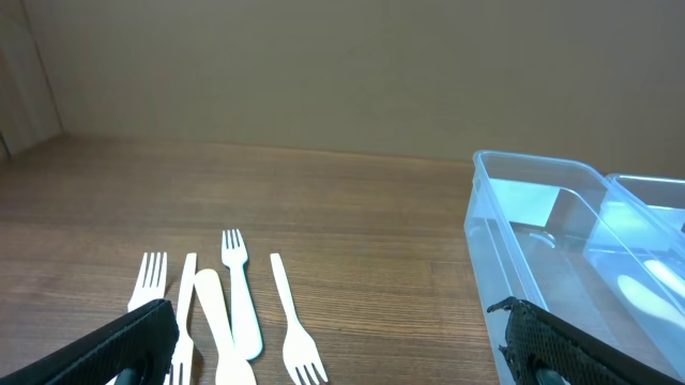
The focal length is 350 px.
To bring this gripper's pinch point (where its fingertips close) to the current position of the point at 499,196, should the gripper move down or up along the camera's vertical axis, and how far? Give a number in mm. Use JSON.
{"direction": "up", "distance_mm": 30}

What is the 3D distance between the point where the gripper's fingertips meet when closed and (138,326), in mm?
49

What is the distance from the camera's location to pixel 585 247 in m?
0.400

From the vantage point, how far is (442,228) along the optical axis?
17.17 inches

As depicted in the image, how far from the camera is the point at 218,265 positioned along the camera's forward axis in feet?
1.157

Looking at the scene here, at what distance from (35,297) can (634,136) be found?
833mm

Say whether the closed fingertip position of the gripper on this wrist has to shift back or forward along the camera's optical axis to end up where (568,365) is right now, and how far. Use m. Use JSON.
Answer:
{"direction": "back", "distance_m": 0.025}

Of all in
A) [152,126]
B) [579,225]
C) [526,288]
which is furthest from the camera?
[152,126]

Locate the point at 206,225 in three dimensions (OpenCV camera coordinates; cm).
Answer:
(-16.3, 3.7, 41.1)

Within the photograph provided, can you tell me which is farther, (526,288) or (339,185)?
(339,185)

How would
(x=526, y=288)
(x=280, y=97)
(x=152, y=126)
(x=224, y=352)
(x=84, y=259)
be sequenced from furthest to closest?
(x=152, y=126), (x=280, y=97), (x=84, y=259), (x=224, y=352), (x=526, y=288)

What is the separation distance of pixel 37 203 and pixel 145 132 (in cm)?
23.5

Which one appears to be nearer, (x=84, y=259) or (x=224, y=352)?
(x=224, y=352)

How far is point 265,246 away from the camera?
15.13 inches

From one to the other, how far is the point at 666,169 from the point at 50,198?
3.157 feet

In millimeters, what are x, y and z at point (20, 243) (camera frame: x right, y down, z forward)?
(-340, 52, 363)

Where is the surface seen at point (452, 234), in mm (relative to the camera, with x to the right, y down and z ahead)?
(133, 50, 426)

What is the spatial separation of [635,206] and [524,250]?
0.118m

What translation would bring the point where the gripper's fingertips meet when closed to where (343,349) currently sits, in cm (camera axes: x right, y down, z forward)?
(0.1, 9.2, 18.4)

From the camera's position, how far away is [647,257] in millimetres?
303

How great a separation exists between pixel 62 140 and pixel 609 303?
81.8 cm

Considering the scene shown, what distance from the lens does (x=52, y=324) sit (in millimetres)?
281

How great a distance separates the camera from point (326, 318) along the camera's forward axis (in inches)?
12.01

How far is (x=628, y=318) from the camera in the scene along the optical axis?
32.4cm

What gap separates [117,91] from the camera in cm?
59.0

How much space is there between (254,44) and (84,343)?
54.9cm

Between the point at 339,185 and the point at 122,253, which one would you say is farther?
the point at 339,185
